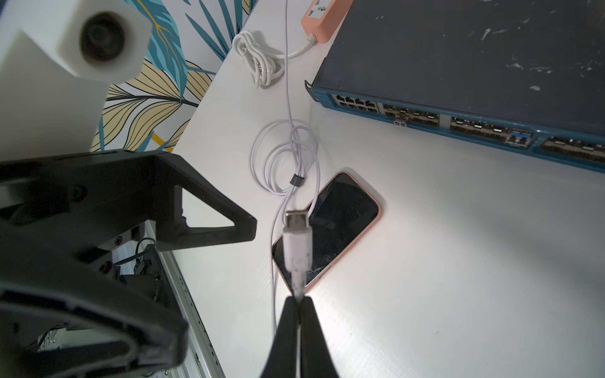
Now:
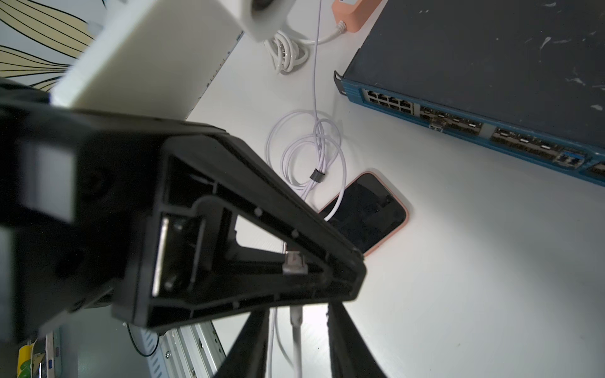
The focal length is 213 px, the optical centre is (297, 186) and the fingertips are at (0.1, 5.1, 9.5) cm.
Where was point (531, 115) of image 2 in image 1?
[478, 101]
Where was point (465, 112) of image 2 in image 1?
[420, 105]
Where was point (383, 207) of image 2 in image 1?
[357, 204]
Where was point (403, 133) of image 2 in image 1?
[373, 131]
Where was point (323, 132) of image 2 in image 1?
[299, 139]
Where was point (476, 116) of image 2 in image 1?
[430, 108]
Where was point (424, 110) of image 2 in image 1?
[388, 108]
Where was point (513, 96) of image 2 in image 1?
[461, 86]
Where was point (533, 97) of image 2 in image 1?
[479, 85]
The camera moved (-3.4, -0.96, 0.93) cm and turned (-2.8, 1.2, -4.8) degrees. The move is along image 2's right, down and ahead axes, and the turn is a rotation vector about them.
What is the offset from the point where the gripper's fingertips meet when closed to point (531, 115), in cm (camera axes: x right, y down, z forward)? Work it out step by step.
Same point in image 1: (478, 101)
Lens distortion: small
With the camera's turn undone = (478, 101) rotated by (2.8, -1.2, 4.8) degrees = (481, 106)
Shift in x = 481 − 531 = -50 px
Pixels from centre = 481 − 297 = 184 px
Depth = (focal length × move right − pixels from centre × move ahead) ÷ shift = (213 × (-3.4) − 184 × 0.93) ÷ (-50) = (-724.2 − 171.12) ÷ (-50) = -895.32 ÷ (-50) = 17.9 cm
Right of the camera ≈ 19.8 cm
Down from the camera ≈ -5.6 cm
From the fingertips = (right, down, depth) − fingertips = (19.8, -5.6, 17.9) − (0.1, 5.1, 9.5) = (19.7, -10.7, 8.4) cm
If I closed now, would that point be between the fingertips? no
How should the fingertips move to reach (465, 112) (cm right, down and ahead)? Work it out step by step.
Same point in image 1: (420, 105)
Lens distortion: small
With the camera's turn undone = (420, 105) rotated by (2.8, -1.2, 4.8) degrees = (423, 105)
Shift in x = 423 − 465 = -42 px
Pixels from centre = 423 − 297 = 126 px
Depth = (focal length × move right − pixels from centre × move ahead) ÷ shift = (213 × (-3.4) − 126 × 0.93) ÷ (-42) = (-724.2 − 117.18) ÷ (-42) = -841.38 ÷ (-42) = 20.0 cm
Right of the camera ≈ 15.9 cm
Down from the camera ≈ -6.5 cm
From the fingertips = (right, down, depth) − fingertips = (15.9, -6.5, 20.0) − (0.1, 5.1, 9.5) = (15.8, -11.6, 10.5) cm
If I closed now, would that point be between the fingertips? no
